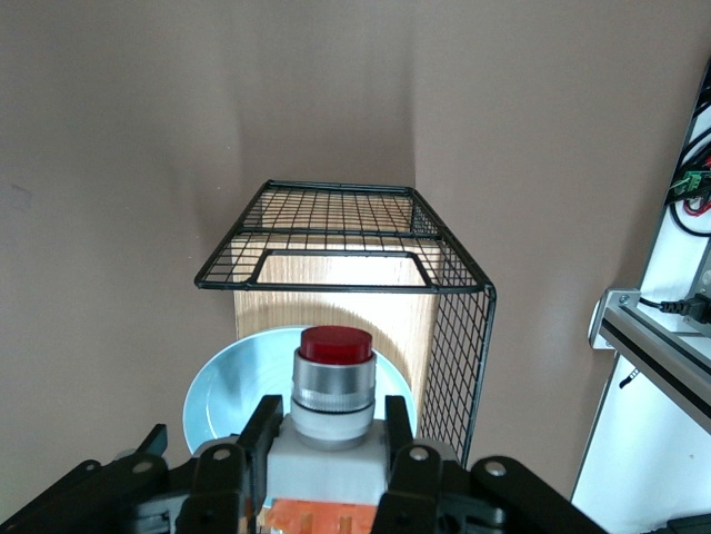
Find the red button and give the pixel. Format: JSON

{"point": [330, 386]}

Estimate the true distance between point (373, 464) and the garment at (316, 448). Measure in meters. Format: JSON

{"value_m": null}

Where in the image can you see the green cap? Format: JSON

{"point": null}

